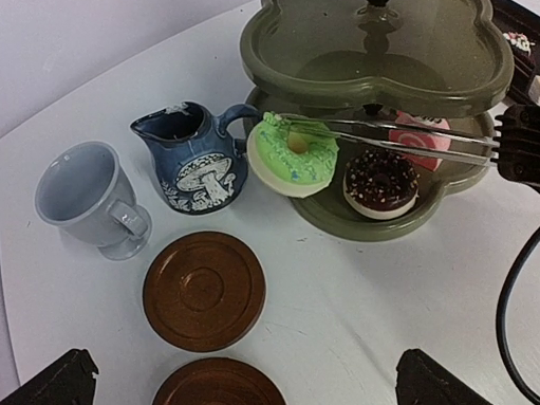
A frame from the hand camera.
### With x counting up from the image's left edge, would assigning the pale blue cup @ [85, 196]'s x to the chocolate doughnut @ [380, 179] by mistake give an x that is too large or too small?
too small

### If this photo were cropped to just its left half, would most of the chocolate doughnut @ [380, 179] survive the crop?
no

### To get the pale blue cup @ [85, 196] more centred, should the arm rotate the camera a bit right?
no

